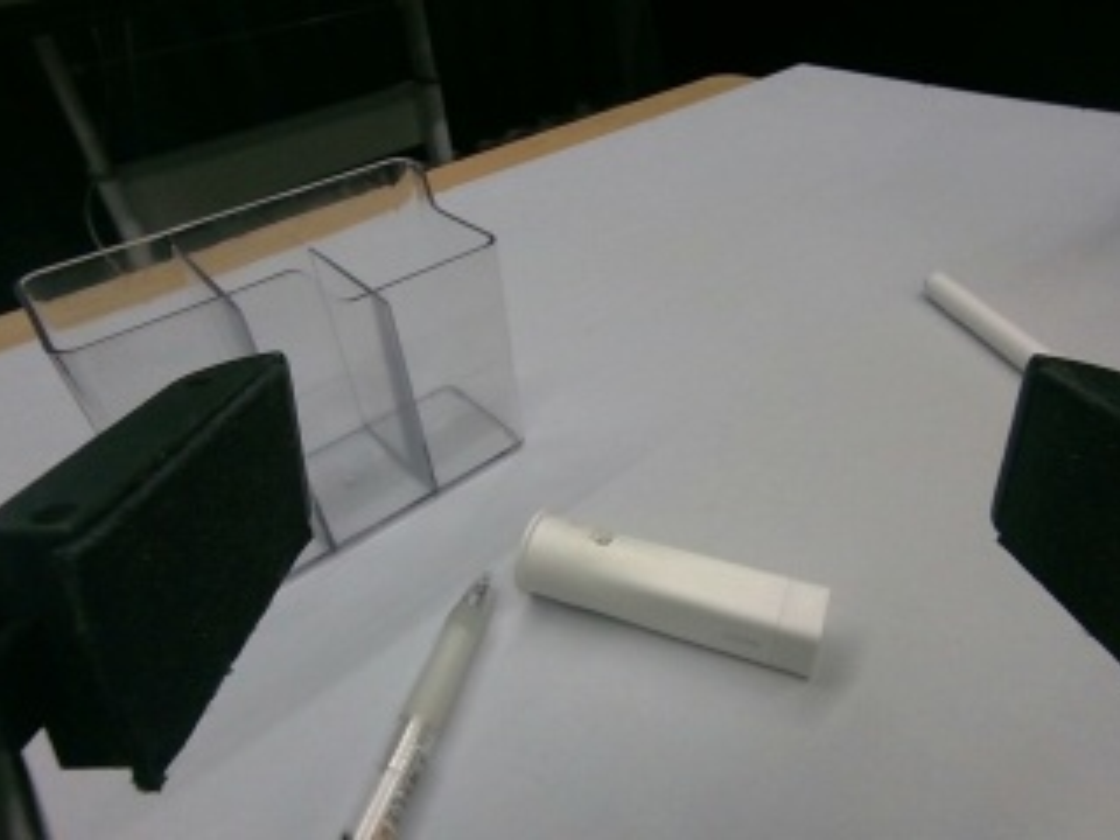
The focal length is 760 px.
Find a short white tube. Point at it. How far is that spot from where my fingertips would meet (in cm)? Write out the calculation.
Where the fingertips would meet: at (662, 433), depth: about 11.2 cm
Short white tube: at (677, 589), depth: about 21.7 cm
Ahead = object depth - fingertip depth = 21.7 - 11.2 = 10.5 cm
Right of the fingertips: about 1.4 cm
Down from the fingertips: about 4.6 cm
Straight-line distance = sqrt(ahead^2 + right^2 + down^2) = sqrt(10.5^2 + 1.4^2 + 4.6^2) = 11.5 cm
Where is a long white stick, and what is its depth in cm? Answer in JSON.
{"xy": [985, 316], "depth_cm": 33.1}
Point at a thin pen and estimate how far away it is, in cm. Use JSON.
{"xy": [421, 712], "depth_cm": 20.7}
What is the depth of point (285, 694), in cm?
22.1
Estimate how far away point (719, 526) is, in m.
0.261
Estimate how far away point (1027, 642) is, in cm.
21.6
